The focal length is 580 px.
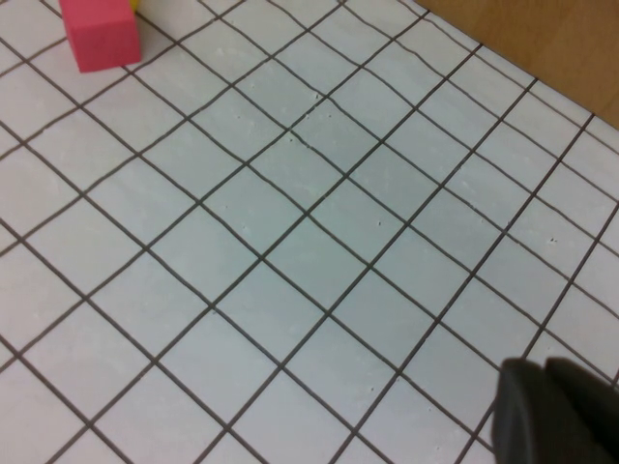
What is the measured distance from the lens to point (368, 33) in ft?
1.377

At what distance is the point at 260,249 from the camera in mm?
324

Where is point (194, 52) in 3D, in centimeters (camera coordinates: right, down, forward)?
(-7.2, -12.4, 38.0)

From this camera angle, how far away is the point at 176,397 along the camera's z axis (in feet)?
0.916

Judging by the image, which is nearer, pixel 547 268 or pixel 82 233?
pixel 82 233

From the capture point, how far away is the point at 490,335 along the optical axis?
1.068 feet

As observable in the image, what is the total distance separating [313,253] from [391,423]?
0.325 feet

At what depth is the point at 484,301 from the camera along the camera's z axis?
33.5cm

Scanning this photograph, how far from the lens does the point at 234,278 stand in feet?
1.026

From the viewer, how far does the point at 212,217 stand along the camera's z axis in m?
0.327

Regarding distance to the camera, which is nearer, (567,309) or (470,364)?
(470,364)

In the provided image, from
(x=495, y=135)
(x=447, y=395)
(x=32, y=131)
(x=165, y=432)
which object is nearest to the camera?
(x=165, y=432)

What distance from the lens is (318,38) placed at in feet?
1.339

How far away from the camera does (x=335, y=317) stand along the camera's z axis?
0.313 m

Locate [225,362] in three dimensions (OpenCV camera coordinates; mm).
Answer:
(-40, 58, 291)

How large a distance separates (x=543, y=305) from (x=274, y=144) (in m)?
0.185

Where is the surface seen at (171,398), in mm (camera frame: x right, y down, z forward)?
(-64, 73, 279)

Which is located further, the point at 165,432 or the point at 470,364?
the point at 470,364

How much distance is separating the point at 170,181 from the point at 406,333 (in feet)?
0.513

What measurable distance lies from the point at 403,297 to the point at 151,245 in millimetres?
140

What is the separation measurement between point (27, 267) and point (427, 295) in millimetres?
211

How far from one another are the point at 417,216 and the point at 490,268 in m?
0.052

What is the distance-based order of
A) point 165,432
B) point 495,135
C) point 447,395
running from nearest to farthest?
point 165,432, point 447,395, point 495,135
